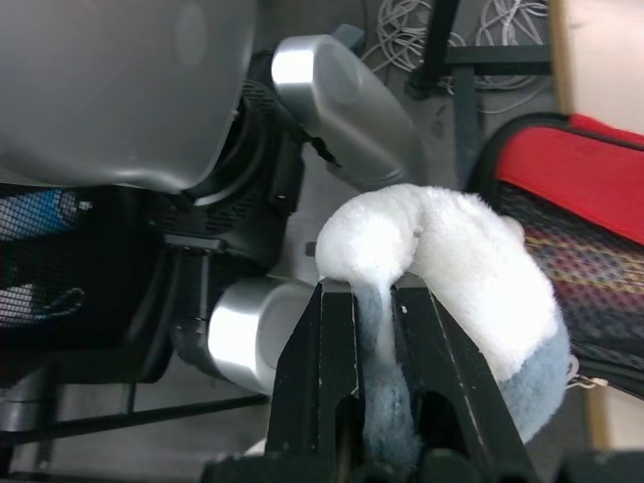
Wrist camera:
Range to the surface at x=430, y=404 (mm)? 64 millimetres
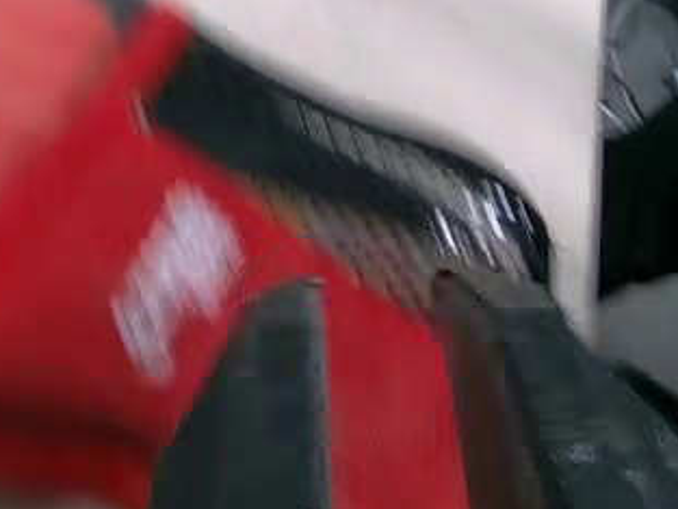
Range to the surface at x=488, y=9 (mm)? 340 millimetres
